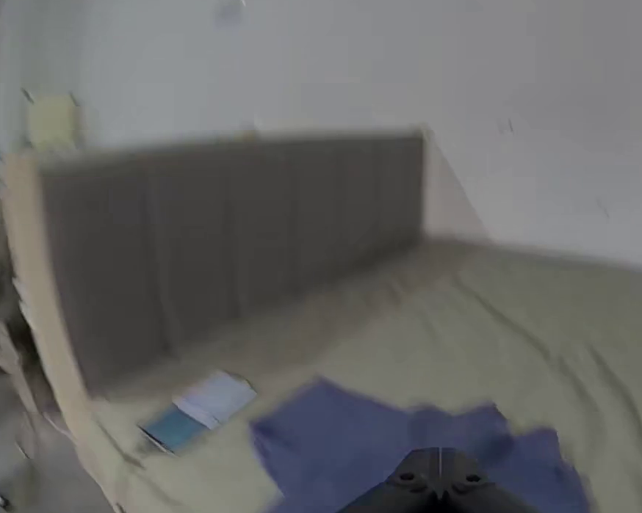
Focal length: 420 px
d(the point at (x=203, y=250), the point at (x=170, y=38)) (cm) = 212.5
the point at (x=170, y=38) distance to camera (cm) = 225.8
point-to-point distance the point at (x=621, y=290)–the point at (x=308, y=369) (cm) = 78.6
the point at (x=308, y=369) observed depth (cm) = 64.6
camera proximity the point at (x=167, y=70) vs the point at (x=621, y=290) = point at (x=621, y=290)
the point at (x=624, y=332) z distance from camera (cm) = 64.5
